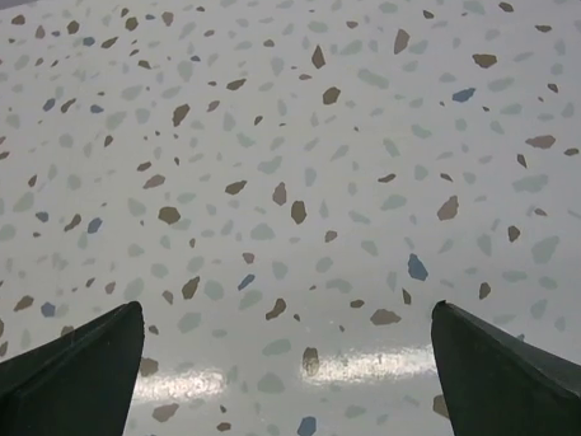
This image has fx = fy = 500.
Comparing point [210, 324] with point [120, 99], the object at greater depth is point [120, 99].
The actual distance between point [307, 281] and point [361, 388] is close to nine centimetres.
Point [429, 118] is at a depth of forty-one centimetres.
